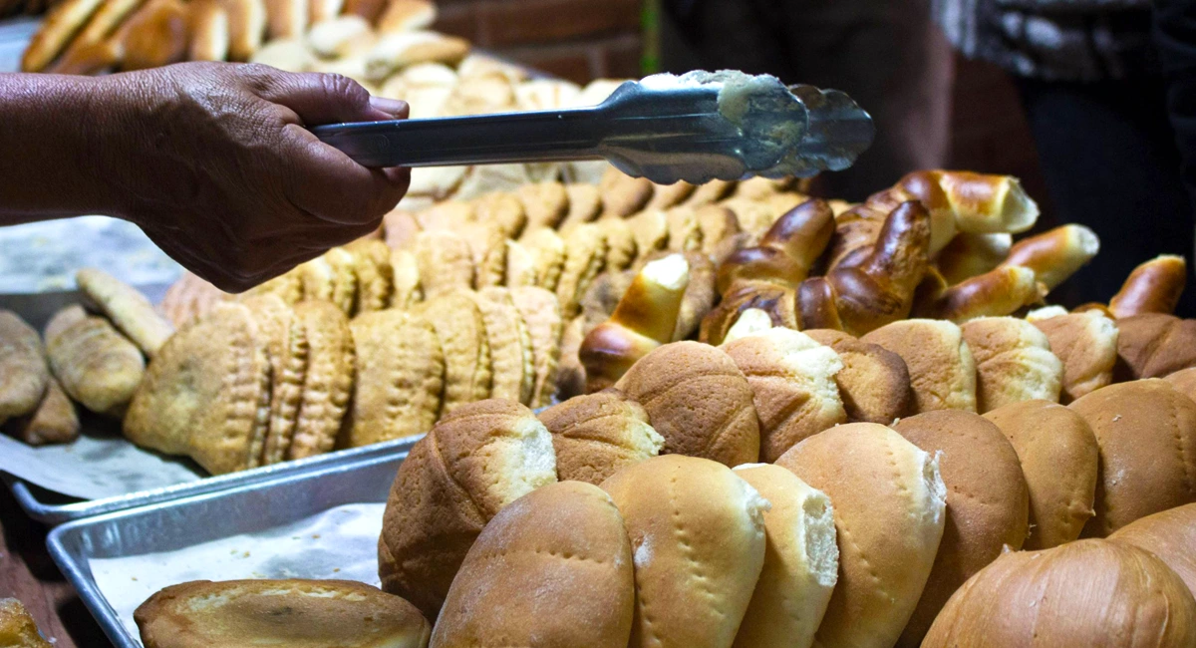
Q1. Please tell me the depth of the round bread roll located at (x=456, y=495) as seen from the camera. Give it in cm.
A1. 57.0 cm

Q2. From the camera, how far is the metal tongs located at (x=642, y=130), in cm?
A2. 56.2 cm

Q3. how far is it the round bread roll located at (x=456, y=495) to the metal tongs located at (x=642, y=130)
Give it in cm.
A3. 15.4 cm

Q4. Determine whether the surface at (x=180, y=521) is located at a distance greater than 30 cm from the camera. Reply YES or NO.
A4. YES

